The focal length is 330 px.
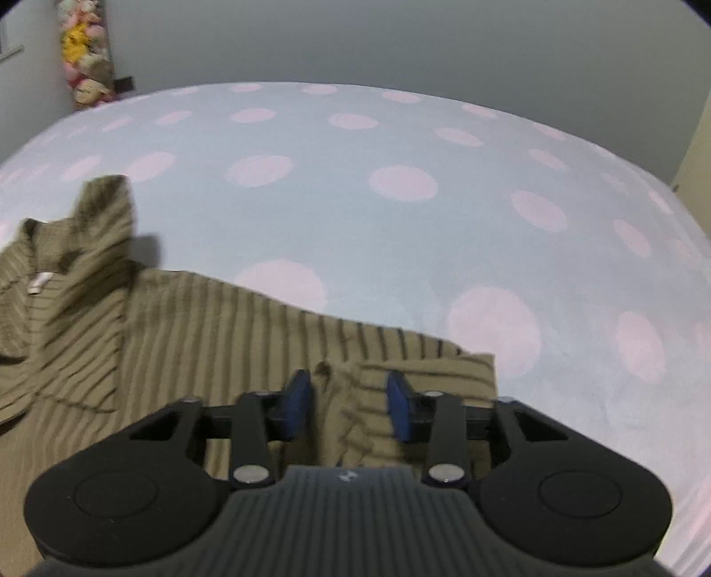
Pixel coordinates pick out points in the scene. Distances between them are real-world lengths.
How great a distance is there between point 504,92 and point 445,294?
113.8 centimetres

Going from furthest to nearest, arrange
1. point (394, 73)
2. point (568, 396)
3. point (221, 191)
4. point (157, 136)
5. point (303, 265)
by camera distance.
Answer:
point (394, 73) > point (157, 136) > point (221, 191) > point (303, 265) > point (568, 396)

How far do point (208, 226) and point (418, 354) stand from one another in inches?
7.93

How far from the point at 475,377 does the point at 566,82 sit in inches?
49.78

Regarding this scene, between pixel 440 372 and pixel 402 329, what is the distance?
5.5 cm

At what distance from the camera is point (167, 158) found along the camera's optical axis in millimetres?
340

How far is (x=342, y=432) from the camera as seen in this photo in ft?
0.444

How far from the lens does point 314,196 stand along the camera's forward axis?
0.941 feet

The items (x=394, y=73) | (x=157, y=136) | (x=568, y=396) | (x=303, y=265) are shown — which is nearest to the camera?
(x=568, y=396)

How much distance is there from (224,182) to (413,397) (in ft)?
0.948

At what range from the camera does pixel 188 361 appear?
177 mm

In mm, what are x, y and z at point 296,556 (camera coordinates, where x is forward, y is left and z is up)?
(36, 7, -37)

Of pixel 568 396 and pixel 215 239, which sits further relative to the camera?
pixel 215 239

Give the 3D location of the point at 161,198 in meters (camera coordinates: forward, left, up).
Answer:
(0.283, 0.187, 0.101)

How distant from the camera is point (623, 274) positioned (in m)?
0.251

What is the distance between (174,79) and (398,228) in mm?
1668

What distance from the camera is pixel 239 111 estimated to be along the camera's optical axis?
1.439 ft

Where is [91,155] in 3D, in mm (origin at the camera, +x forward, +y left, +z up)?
(367, 404, 226)

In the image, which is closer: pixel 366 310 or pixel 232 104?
pixel 366 310

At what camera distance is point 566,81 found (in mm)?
789

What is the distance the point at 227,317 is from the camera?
0.654 ft

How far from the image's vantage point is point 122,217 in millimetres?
197

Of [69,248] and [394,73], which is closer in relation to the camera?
[69,248]
